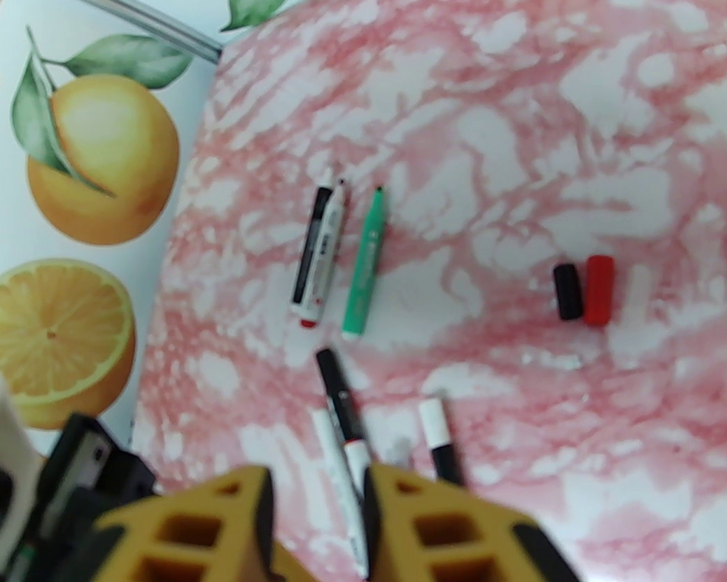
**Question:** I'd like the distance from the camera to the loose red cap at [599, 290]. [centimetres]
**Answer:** 23.3 cm

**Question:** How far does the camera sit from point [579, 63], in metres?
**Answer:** 0.270 m

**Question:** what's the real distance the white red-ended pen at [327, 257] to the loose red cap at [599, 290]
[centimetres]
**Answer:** 22.4 cm

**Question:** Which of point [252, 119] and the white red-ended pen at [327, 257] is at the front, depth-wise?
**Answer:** the white red-ended pen at [327, 257]

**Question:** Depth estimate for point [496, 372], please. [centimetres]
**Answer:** 28.0 cm

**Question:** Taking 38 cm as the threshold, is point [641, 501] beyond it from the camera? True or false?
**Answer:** false

